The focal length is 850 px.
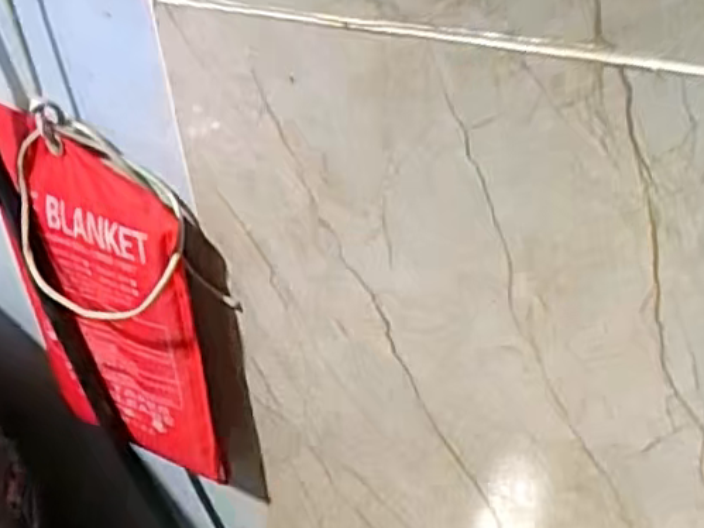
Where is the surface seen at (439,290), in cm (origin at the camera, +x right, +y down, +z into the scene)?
(5.6, 1.7, 54.5)

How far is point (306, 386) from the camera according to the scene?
666mm

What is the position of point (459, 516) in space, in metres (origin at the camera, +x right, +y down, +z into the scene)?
(0.083, 0.194, 0.655)

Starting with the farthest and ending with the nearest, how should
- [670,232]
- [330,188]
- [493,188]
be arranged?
[330,188] > [493,188] > [670,232]

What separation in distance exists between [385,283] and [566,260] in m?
0.143

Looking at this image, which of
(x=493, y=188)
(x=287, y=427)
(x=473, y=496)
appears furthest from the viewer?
(x=287, y=427)

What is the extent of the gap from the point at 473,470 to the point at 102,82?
1.311ft

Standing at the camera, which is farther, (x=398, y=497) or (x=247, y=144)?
(x=398, y=497)

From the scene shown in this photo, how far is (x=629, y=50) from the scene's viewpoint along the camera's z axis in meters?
0.382

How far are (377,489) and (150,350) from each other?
21.6 cm

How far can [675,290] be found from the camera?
1.413 feet

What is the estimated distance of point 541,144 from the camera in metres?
0.430

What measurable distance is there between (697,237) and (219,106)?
0.337 m

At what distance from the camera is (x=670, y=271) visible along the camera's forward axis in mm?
425

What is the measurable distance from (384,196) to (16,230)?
32.3 cm

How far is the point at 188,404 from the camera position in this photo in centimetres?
69.3

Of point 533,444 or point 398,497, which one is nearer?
point 533,444

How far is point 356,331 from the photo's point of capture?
59.7 centimetres

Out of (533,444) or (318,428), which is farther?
(318,428)

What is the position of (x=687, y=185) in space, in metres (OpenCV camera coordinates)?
(0.155, -0.036, 0.394)

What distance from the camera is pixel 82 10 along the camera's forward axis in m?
0.615

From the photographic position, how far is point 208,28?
53.8cm

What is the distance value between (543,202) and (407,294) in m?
0.142
